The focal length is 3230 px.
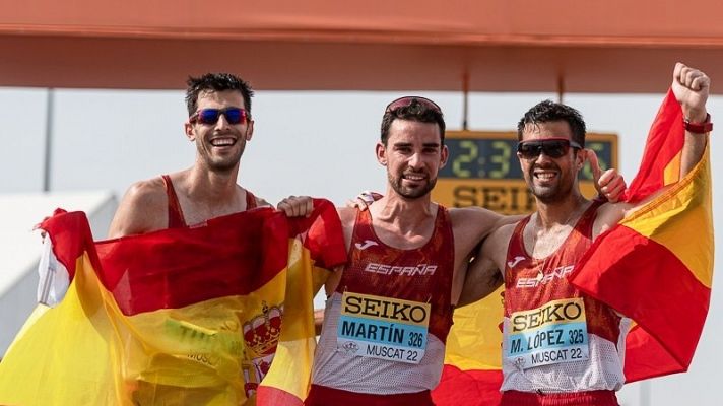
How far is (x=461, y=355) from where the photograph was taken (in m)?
17.0

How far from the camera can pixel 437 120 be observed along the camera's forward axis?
50.3ft

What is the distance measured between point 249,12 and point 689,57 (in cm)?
282

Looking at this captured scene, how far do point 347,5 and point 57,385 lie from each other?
619cm

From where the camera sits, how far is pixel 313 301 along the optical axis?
15586 mm

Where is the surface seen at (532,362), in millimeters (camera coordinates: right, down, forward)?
(764, 714, 14406)

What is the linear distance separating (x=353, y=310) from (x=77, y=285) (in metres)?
1.32

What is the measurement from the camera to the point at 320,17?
2053cm

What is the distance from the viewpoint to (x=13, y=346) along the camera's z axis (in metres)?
15.1

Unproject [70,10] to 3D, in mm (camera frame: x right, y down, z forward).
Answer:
(-1834, -1213, 20344)

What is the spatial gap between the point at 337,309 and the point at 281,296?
27 cm

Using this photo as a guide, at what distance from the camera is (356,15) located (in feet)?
67.2

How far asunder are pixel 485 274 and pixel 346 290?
0.68 meters

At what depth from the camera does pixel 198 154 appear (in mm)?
15234

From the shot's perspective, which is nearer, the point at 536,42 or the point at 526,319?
the point at 526,319

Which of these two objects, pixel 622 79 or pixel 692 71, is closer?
pixel 692 71

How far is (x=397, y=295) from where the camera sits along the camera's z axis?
15.1 m

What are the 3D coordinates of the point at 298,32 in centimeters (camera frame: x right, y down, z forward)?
(-41, -109, 2059)

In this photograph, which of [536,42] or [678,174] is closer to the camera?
[678,174]

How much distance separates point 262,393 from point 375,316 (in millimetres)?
787

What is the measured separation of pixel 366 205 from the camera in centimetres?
1567
